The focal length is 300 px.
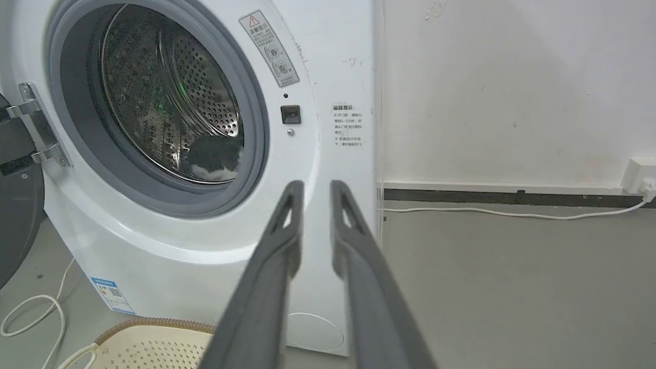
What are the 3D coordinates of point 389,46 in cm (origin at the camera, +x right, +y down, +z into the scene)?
(16.0, -36.0, 76.6)

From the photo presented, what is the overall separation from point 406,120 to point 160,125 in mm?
633

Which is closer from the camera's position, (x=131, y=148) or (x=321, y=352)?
(x=131, y=148)

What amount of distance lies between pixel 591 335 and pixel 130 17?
3.196 feet

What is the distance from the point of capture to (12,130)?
15.04 inches

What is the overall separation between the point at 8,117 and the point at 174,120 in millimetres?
254

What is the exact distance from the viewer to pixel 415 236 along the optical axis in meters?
0.849

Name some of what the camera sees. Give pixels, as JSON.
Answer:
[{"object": "outlet", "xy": [646, 175]}]

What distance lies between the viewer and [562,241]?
0.777m

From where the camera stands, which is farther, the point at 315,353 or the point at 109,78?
the point at 315,353

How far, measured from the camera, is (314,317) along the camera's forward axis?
50.2cm

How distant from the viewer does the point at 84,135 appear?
16.91 inches

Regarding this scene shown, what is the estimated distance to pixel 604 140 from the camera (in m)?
0.778

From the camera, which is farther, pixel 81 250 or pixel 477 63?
pixel 477 63

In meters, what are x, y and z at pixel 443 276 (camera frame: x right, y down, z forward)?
(0.273, 0.217, 0.727)

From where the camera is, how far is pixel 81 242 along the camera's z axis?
0.537 meters

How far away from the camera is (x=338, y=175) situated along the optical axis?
0.344 m

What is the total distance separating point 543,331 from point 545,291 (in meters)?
0.106
